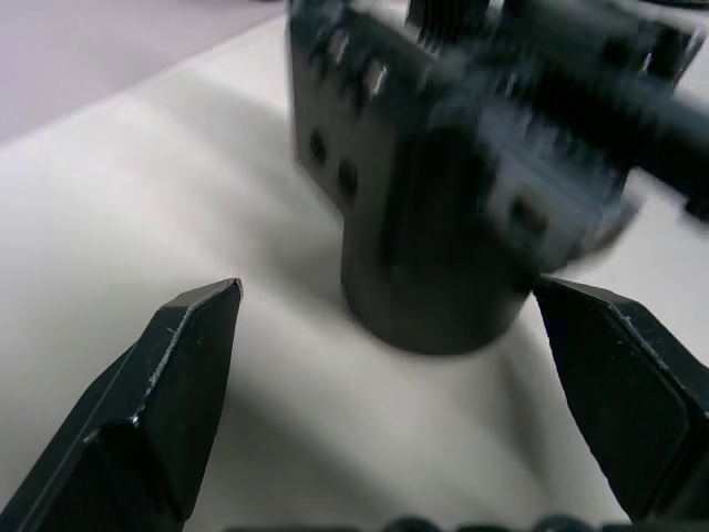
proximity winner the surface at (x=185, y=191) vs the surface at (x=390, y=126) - the surface at (x=390, y=126)
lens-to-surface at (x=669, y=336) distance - 6.7 centimeters
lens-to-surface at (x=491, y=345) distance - 10.8 centimeters
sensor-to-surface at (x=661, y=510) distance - 6.2 centimeters
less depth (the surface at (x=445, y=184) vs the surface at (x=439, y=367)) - the surface at (x=445, y=184)
